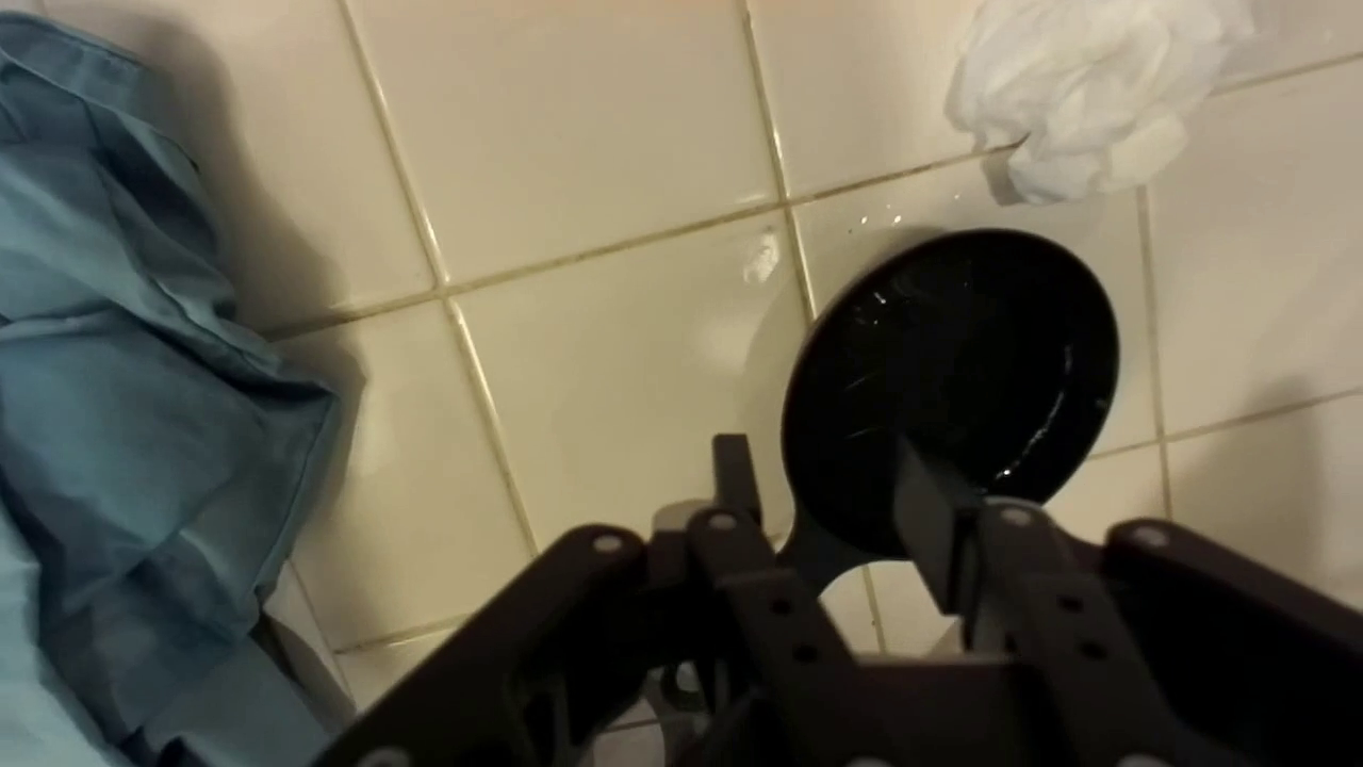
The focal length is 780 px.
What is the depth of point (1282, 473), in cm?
28.9
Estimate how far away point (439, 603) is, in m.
0.288
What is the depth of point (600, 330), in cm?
26.0
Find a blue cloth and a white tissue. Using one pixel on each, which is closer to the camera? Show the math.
Blue cloth: pixel (167, 433), depth ~ 20.1 cm
White tissue: pixel (1086, 76), depth ~ 22.4 cm
Compare the depths: 20.1 < 22.4
Answer: blue cloth
